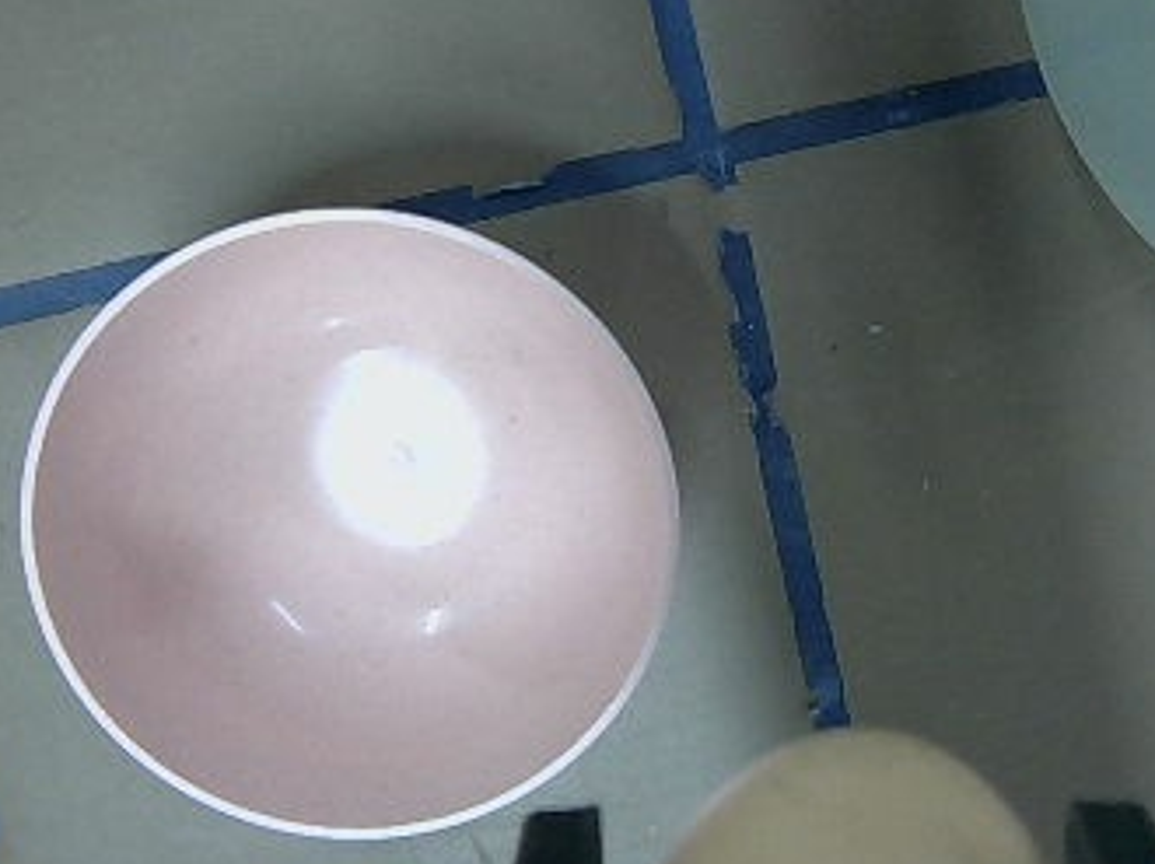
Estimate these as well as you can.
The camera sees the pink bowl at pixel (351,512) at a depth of 0.427 m.
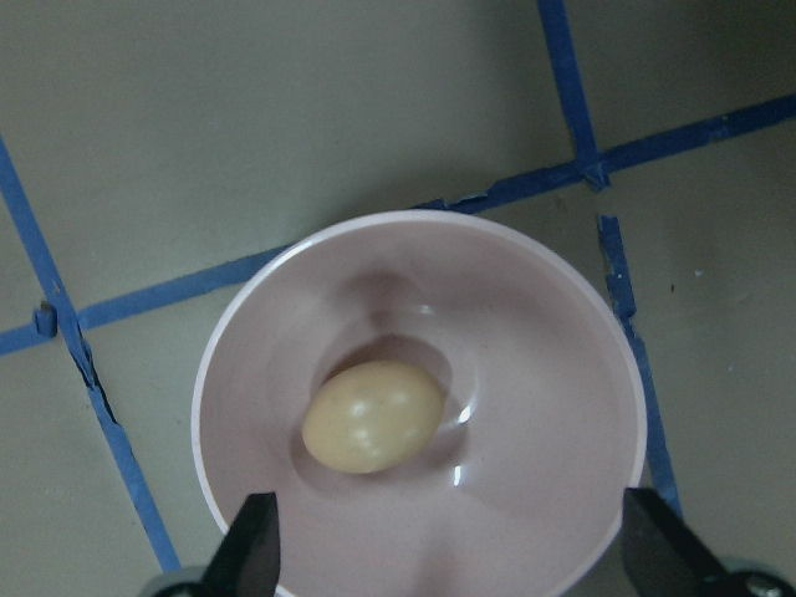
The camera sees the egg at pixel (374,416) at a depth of 0.223 m.
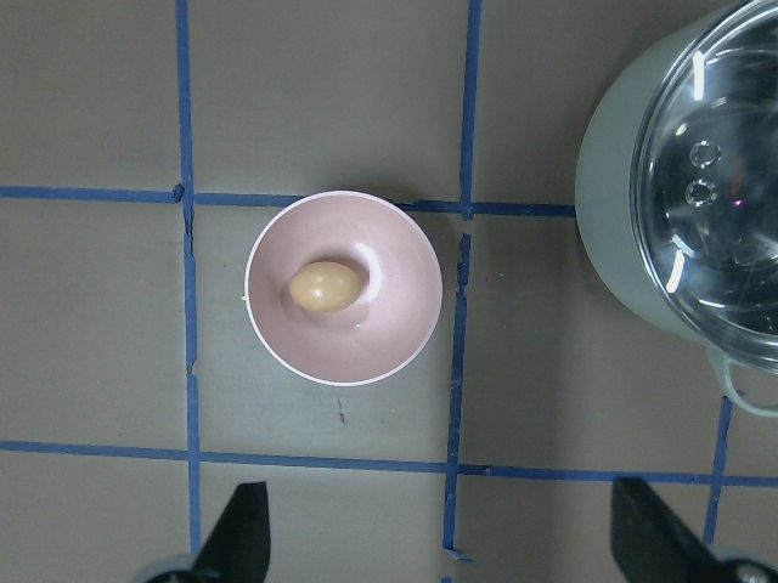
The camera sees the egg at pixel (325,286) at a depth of 0.454 m.
